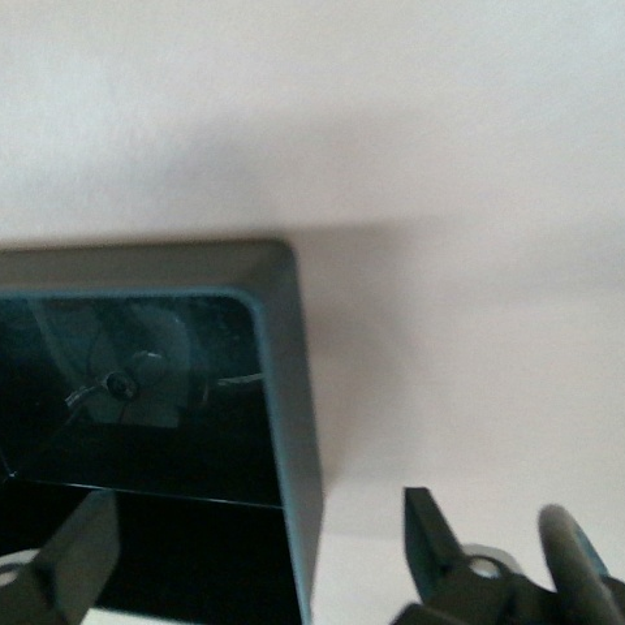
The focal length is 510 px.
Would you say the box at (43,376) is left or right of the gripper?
left
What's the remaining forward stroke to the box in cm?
21.9
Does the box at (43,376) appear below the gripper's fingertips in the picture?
no
